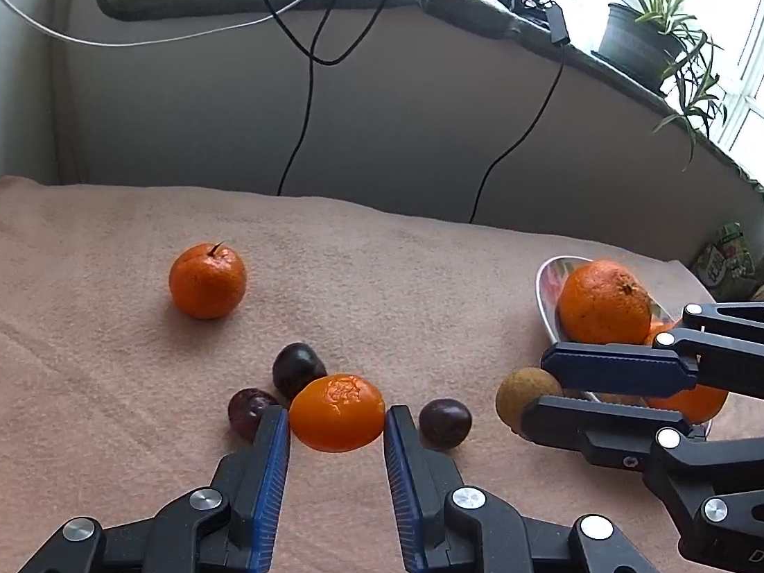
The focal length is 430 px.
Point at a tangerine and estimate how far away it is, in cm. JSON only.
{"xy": [335, 412], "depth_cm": 11.5}
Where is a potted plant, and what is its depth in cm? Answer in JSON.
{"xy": [655, 43], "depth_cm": 40.2}
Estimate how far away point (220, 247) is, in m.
0.215
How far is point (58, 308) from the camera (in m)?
0.195
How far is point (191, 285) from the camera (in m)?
0.200
